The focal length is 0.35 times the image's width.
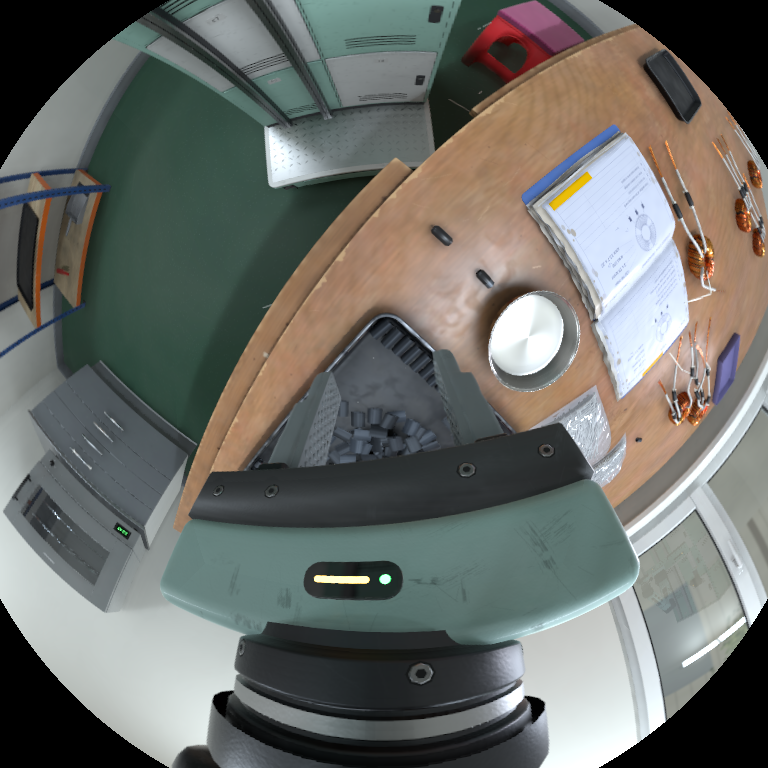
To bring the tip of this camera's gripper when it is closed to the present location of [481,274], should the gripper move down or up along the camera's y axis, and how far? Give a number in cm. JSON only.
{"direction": "up", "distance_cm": 13.3}

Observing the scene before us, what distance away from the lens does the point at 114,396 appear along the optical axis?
114.0 cm

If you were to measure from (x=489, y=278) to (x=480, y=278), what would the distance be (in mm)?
12

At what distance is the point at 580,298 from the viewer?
315 millimetres

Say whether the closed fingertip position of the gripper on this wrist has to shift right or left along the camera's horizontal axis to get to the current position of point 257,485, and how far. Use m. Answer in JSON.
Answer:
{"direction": "left", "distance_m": 0.036}

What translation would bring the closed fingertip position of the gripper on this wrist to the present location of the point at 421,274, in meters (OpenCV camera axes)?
(0.047, -0.134, 0.161)

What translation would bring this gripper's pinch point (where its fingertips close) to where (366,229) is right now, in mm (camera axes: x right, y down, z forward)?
(-22, -184, 133)

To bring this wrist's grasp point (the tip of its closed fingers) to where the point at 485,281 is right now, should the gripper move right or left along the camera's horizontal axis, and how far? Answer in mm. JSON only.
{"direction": "right", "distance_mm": 128}

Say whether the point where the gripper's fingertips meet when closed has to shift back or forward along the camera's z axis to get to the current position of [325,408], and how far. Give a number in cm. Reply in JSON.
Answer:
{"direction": "back", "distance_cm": 2.4}

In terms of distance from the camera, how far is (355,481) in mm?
62

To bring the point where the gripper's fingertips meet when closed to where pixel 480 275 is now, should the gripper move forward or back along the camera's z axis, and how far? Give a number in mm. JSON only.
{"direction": "forward", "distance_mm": 146}

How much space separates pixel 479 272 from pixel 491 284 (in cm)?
2.2

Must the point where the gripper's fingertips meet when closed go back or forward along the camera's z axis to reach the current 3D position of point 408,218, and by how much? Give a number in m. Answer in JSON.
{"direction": "forward", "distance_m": 0.125}

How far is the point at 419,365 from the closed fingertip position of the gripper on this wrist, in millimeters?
215

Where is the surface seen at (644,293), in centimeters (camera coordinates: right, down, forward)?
(44.7, -15.5, 27.8)

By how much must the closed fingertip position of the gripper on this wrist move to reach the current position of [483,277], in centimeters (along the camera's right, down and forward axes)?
(12.5, -12.9, 14.7)

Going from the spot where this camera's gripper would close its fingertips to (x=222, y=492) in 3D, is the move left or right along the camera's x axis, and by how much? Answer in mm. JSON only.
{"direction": "left", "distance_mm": 49}

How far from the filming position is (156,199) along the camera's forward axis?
737 mm

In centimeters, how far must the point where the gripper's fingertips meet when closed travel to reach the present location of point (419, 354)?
21.2
